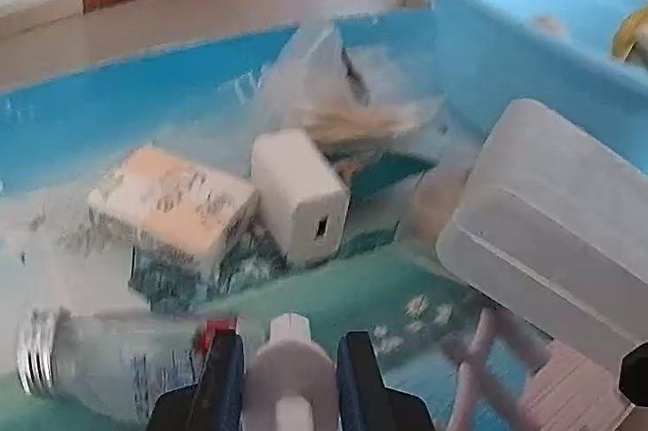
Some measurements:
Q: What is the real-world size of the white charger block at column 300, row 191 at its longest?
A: about 60 millimeters
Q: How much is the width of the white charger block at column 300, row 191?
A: about 36 millimeters
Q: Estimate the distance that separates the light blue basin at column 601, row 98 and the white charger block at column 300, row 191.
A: about 149 millimeters
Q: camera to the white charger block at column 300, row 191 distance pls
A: about 215 millimeters
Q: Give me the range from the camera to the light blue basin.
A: about 221 millimeters
